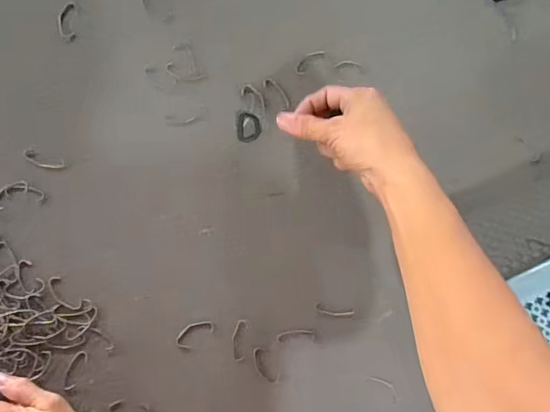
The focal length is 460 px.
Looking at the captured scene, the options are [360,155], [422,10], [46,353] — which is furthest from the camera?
[422,10]

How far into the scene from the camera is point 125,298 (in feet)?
1.409

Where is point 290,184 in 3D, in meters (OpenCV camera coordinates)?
(0.015, -0.021, 0.464)

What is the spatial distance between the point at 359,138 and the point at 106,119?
258 millimetres

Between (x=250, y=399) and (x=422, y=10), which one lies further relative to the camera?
(x=422, y=10)

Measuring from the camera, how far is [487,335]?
270mm

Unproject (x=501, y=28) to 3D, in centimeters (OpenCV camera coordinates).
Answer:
(24.9, -19.6, 52.4)

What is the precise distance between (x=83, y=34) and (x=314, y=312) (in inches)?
14.60

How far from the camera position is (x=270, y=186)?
462 millimetres

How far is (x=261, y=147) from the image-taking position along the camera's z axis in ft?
1.520

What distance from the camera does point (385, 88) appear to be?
0.505 meters

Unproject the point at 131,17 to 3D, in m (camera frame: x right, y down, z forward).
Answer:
(-0.153, -0.202, 0.484)

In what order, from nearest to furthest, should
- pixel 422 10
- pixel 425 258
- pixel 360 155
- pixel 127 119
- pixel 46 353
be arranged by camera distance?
pixel 425 258 → pixel 360 155 → pixel 46 353 → pixel 127 119 → pixel 422 10

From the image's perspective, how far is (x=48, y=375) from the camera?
409mm

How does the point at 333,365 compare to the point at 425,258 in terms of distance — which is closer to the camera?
the point at 425,258

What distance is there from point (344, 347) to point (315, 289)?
65mm

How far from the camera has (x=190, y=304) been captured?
440mm

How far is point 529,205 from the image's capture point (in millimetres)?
513

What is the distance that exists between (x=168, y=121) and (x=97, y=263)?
15.5 centimetres

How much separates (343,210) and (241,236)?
0.103m

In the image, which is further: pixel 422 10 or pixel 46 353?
pixel 422 10

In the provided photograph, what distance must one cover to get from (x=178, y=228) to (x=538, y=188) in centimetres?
38.7

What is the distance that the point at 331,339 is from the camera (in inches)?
18.28
